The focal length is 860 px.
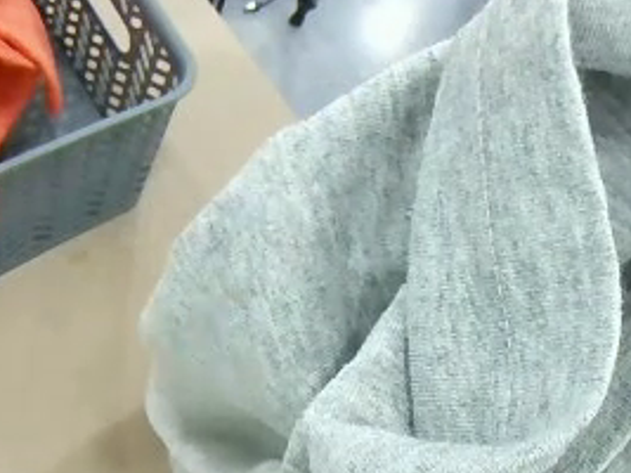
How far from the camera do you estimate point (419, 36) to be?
1938 millimetres

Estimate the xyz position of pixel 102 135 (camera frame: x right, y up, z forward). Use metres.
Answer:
(-0.108, 0.052, 0.429)

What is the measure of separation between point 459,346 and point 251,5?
5.955 feet

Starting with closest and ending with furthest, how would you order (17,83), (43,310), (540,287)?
(540,287), (17,83), (43,310)

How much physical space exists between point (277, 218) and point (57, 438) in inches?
14.89

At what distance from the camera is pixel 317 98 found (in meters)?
1.769

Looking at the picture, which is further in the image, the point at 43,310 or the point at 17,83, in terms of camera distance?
the point at 43,310

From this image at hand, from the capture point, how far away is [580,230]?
0.102 m

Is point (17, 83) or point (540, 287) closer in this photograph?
point (540, 287)

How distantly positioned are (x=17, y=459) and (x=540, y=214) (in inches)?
16.44

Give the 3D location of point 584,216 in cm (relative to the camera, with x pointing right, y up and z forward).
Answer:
(3.3, 0.3, 10.2)

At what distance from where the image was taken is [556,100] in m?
0.102

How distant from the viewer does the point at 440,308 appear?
11.4cm

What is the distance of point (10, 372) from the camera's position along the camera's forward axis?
1.560 ft

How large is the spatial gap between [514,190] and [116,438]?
16.16 inches

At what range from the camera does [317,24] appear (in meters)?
1.870

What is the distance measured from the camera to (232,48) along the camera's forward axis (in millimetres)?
632

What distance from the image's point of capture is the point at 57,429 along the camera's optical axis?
46.7 cm

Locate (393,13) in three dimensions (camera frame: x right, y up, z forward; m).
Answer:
(0.167, 0.519, 1.954)

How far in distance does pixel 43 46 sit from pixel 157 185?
0.133m

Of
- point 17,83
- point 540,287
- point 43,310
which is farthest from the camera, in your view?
point 43,310

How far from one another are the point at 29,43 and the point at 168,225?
6.30 inches
